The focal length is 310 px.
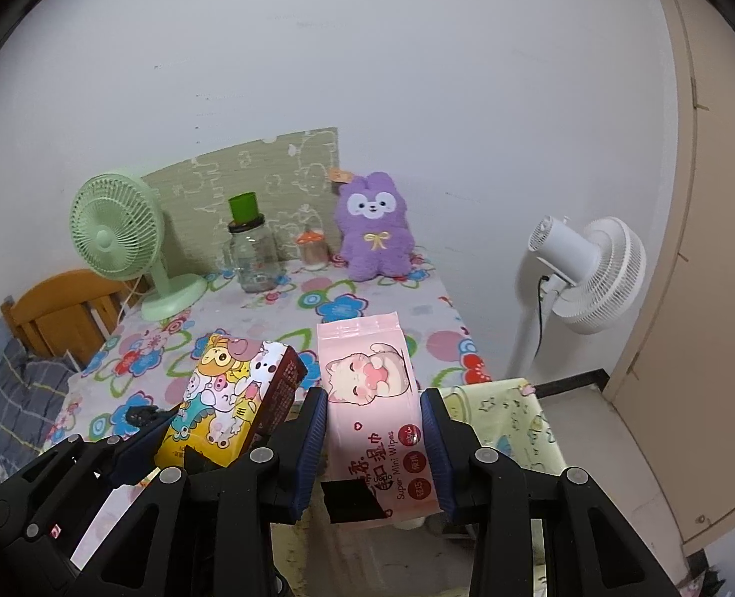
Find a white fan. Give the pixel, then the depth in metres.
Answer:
(588, 272), 0.534 metres

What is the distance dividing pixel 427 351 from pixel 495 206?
451mm

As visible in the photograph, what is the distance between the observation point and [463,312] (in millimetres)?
807

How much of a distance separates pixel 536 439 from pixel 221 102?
0.731m

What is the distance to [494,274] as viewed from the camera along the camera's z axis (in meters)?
0.753

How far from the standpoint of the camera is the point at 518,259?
73.4 centimetres

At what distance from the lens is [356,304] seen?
50.2cm

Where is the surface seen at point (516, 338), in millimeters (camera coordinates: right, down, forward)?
(462, 118, 871)

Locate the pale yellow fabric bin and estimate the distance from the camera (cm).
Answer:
(506,417), 22.1 cm

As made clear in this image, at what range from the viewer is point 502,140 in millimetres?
576

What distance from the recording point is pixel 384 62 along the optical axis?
48.4cm

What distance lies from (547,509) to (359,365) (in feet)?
0.297

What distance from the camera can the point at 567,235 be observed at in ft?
1.731

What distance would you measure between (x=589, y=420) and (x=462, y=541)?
1.179 m

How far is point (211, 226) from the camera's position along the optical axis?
63.1 centimetres

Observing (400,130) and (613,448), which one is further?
(613,448)

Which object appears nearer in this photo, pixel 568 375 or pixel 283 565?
pixel 283 565

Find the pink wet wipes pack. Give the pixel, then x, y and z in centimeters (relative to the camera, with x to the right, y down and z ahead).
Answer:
(376,422), at (0.3, 4.7, 10.9)

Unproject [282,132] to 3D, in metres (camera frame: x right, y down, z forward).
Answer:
(-0.172, -0.341, 0.547)

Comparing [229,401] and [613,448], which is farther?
[613,448]
